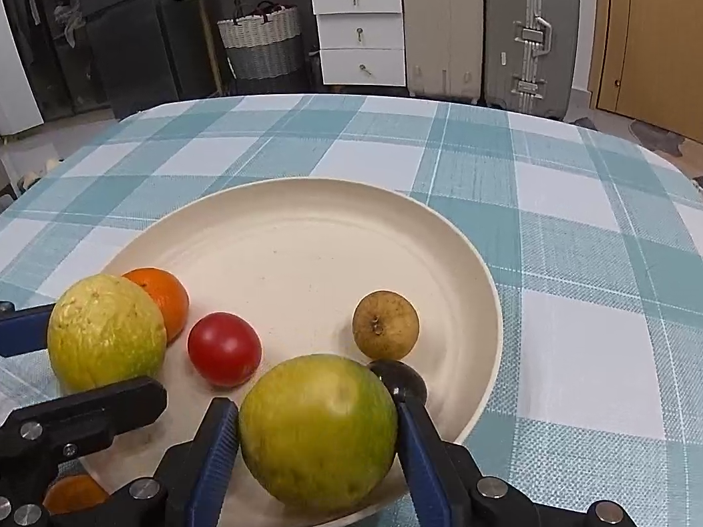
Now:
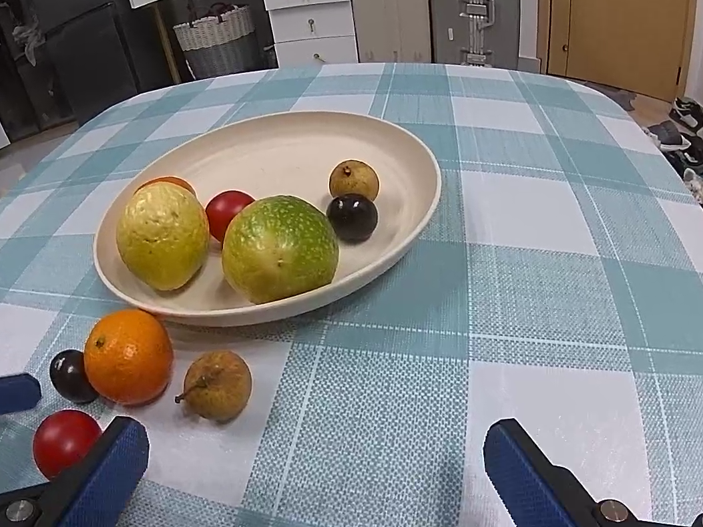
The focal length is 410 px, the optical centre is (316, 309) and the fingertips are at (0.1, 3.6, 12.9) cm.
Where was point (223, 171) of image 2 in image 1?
[227, 249]
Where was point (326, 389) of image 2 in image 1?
out of view
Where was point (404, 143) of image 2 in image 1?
[455, 250]
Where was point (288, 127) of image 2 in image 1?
[313, 197]
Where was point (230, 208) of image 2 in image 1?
[221, 340]
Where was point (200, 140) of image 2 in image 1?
[202, 203]
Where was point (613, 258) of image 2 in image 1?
[680, 440]
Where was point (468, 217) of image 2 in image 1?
[524, 371]
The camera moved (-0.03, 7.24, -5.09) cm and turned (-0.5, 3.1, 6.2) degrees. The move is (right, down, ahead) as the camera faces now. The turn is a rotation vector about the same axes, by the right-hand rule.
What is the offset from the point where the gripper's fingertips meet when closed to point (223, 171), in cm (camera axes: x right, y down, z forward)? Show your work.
In image 1: (227, 249)
Lens distortion: too large to triangulate
Depth by eye ~ 29.3 cm
Right of the camera ~ -7.1 cm
Down from the camera ~ -10.4 cm
From the fingertips = (right, down, depth) - fingertips = (-7.1, -10.4, 29.3) - (0.1, 3.6, 12.9) = (-7.2, -14.0, 16.4) cm
Between the fingers? no
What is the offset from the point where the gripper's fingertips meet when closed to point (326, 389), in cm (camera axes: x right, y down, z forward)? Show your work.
In image 1: out of view, so can't triangulate
Depth by eye ~ 16.6 cm
Right of the camera = (x - centre x) * depth / focal length = (326 - 316) * 16.6 / 410 = 0.4 cm
Down from the camera = (y - centre y) * depth / focal length = (389 - 309) * 16.6 / 410 = 3.2 cm
From the fingertips = (right, down, depth) - fingertips = (0.4, 3.2, 16.6) - (0.1, 3.6, 12.9) = (0.3, -0.4, 3.7) cm
Between the fingers? no
